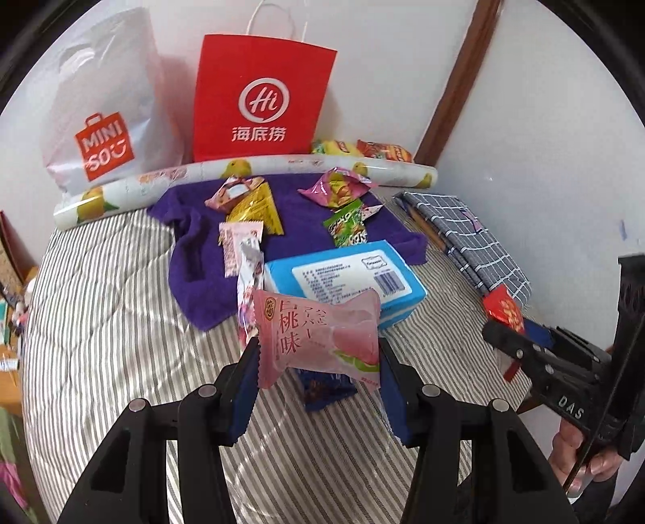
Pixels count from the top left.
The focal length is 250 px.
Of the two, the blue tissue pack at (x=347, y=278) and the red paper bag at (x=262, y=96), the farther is the red paper bag.
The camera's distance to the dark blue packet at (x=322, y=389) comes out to 198mm.
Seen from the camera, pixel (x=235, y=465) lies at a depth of 152mm.
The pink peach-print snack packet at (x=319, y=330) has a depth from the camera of 110mm.
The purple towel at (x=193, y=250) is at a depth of 266mm.
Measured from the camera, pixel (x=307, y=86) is 326mm away.
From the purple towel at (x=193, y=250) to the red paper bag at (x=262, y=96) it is 272mm.
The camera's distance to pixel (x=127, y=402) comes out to 154mm.
